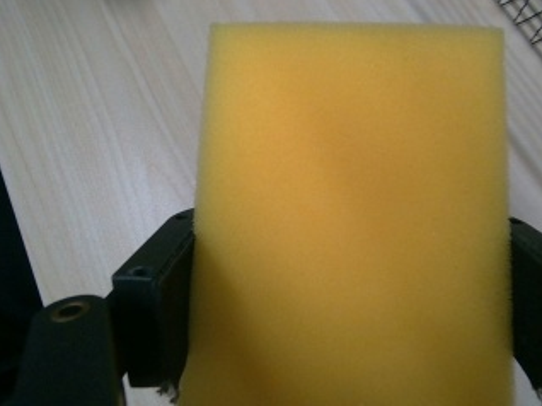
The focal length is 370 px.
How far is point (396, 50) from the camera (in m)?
0.079
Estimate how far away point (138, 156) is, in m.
0.184
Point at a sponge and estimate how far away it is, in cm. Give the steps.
Pixel: (353, 219)
Edge pixels: (195, 214), (507, 214)
Apparent size = 507 − 195 = 312 px
Actual size ≈ 6.7 cm
Distance from the camera = focal length × actual size ÷ apparent size = 370 × 6.7 ÷ 312 = 7.9 cm
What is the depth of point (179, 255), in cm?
7.4
